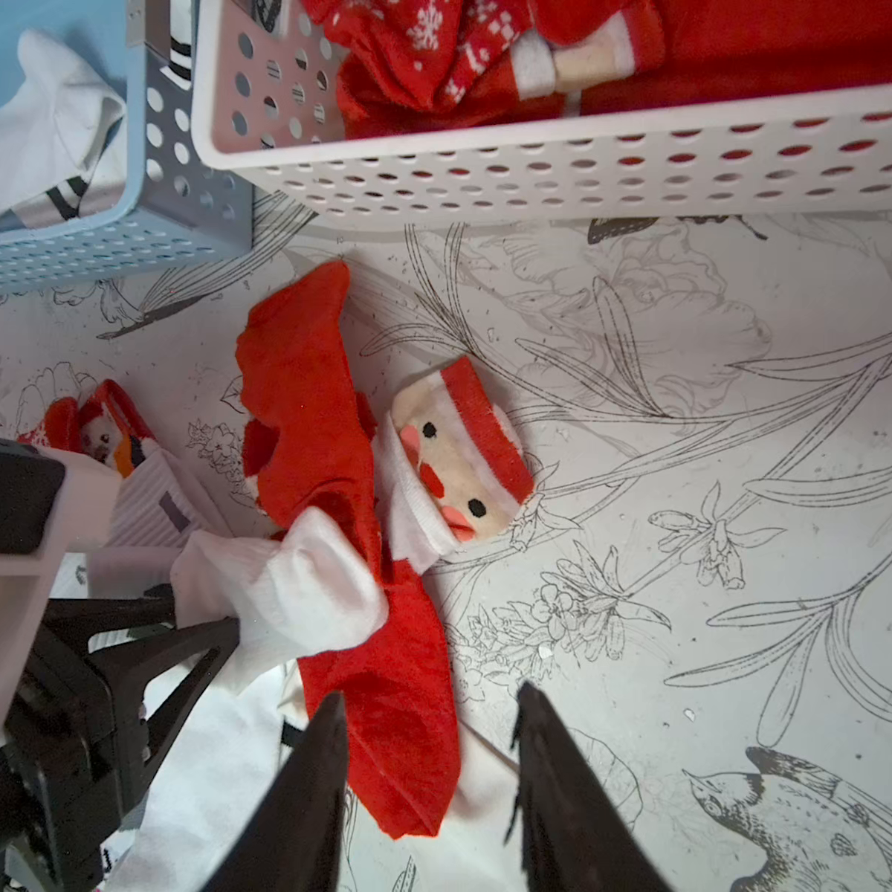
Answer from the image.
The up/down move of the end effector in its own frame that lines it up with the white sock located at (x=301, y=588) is 0.067 m down.
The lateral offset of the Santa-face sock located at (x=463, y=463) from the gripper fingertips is 0.012 m to the right.
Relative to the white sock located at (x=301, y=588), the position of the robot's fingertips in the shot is lower.
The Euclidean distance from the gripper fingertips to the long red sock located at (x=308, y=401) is 0.152 m.
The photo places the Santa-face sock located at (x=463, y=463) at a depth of 0.215 m.
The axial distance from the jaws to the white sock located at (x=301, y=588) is 0.108 m.
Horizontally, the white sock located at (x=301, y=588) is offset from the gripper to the left.
